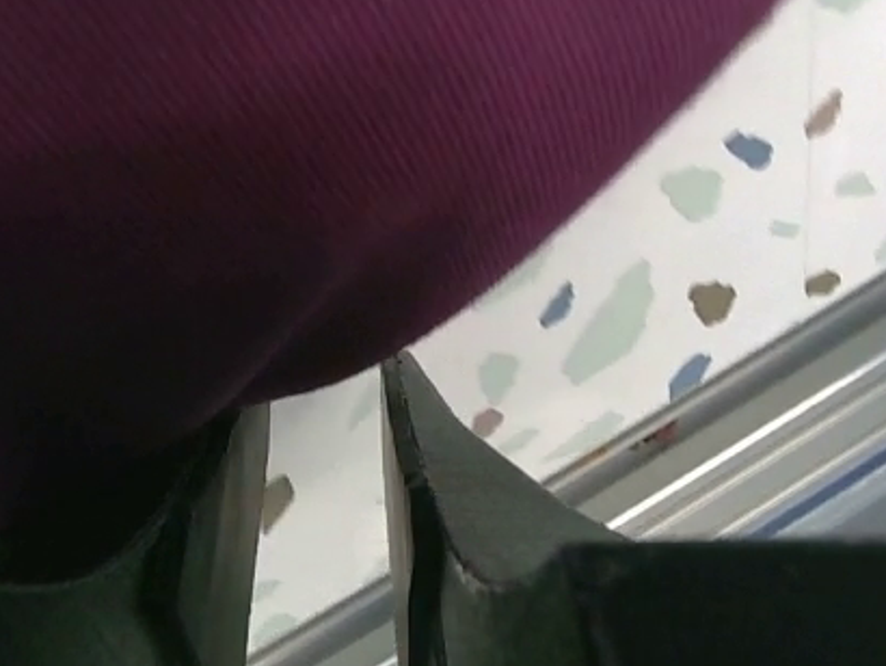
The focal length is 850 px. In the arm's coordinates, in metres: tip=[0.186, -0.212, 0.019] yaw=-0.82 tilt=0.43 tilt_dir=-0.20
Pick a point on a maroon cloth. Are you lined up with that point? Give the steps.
Maroon cloth: pixel (139, 50)
Where the gripper would land: (305, 317)
Gap right in the picture ≈ -0.026 m
Gap up in the picture ≈ 0.066 m
Picture right, in the arm's axes = (cos(yaw), sin(yaw)) = (cos(-0.82), sin(-0.82)) = (0.682, -0.731)
Picture up, in the arm's axes = (-sin(yaw), cos(yaw)) = (0.731, 0.682)
Move = gap right * picture right + gap up * picture up = -0.026 * (0.682, -0.731) + 0.066 * (0.731, 0.682) = (0.031, 0.064) m
New position = tip + move = (0.186, -0.212) + (0.031, 0.064) = (0.217, -0.148) m
Distance to move = sqrt(0.031^2 + 0.064^2) = 0.071 m
Lined up (within 0.02 m)? 0.071 >= 0.02, so no
